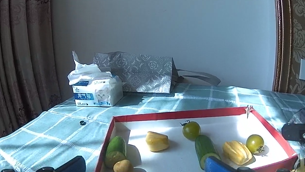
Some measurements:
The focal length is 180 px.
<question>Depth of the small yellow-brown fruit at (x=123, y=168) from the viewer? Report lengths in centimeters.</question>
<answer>About 25.0 centimeters.</answer>
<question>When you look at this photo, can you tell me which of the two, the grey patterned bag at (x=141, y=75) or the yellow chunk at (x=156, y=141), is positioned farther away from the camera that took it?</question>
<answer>The grey patterned bag.</answer>
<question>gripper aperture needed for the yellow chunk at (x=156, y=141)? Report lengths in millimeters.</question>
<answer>About 43 millimeters.</answer>
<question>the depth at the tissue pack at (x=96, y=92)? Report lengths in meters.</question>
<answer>About 0.505 meters.</answer>
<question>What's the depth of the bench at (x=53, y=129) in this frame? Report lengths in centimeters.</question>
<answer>About 41.6 centimeters.</answer>
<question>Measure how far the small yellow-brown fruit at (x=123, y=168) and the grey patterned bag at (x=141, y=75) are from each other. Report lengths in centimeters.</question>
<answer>About 39.7 centimeters.</answer>
